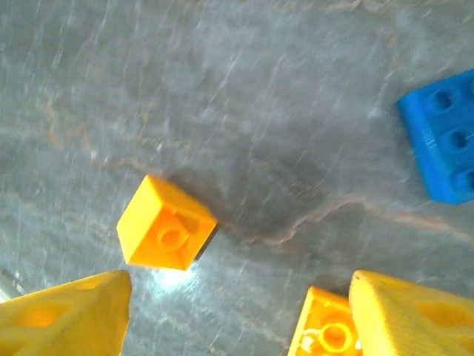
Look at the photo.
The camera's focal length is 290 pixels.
- Where does the small yellow brick sit, left or right, with respect to the gripper?
- Left, I think.
- How far forward, along the gripper's axis, is the small yellow brick from the tips of the jaws?
- That'd be 0.04 metres.
